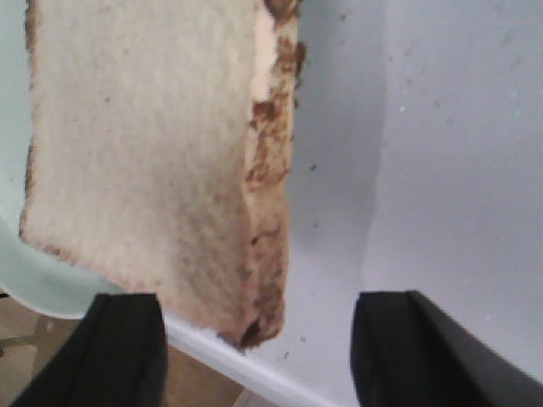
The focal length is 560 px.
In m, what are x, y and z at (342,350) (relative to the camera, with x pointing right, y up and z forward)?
(0.022, -0.046, 0.178)

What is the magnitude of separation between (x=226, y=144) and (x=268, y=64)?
22mm

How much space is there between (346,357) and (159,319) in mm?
87

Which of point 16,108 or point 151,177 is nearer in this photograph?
point 151,177

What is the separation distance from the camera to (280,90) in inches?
5.04

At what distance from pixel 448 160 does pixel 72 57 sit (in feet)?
0.375

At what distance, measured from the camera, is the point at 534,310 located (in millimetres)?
145

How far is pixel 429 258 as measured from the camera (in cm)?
15.8

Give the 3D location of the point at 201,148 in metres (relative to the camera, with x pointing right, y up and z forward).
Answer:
(-0.018, 0.014, 0.140)

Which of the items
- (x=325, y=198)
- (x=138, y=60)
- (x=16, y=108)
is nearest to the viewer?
(x=138, y=60)

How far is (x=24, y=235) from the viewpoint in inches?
7.84

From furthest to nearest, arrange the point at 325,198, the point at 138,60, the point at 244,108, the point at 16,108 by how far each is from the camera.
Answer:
1. the point at 16,108
2. the point at 325,198
3. the point at 138,60
4. the point at 244,108

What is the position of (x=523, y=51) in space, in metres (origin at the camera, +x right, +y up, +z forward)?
(0.060, 0.036, 0.137)

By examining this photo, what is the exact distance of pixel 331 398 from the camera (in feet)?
0.600

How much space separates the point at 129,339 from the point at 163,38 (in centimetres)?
8.1

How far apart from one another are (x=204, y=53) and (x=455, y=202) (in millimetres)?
76

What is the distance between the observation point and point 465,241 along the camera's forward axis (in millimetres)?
151

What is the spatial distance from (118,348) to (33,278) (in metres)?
0.171

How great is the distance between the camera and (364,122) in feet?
0.532

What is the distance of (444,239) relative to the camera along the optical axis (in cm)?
15.4

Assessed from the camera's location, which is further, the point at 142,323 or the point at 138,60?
the point at 138,60

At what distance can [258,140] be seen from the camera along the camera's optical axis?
0.130m

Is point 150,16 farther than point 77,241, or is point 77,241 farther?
point 77,241
